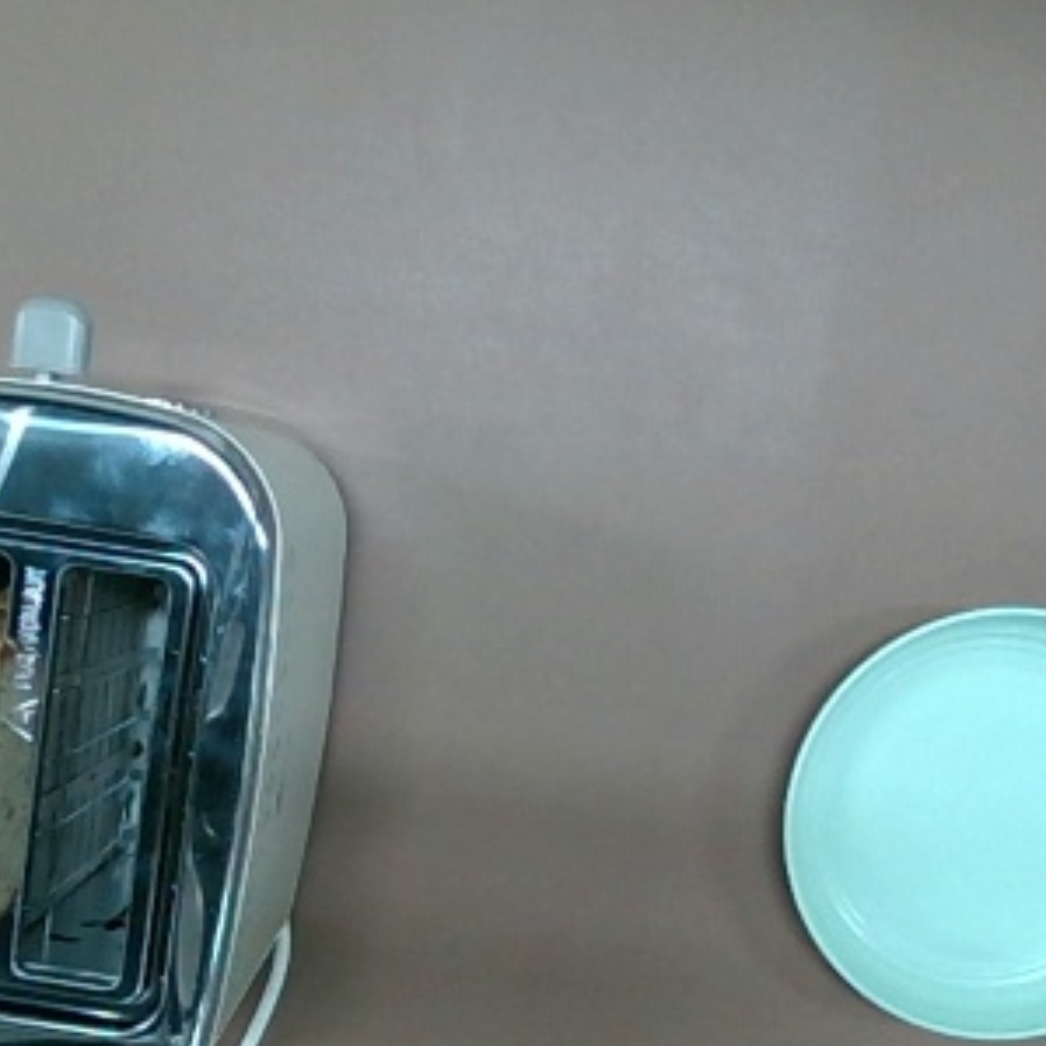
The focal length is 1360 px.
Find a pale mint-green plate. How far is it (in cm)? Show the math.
Location: (1009, 781)
Endpoints: (1004, 610), (1004, 1037)
Size in the image = 1037 − 610 = 427 px
True size ≈ 19.8 cm
Depth = focal length × true size / size in the image = 1360 × 19.8 / 427 = 63.1 cm
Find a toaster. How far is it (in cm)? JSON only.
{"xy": [138, 554], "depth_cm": 43.6}
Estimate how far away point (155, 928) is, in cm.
45.1
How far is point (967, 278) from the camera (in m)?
0.61
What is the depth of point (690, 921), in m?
0.64
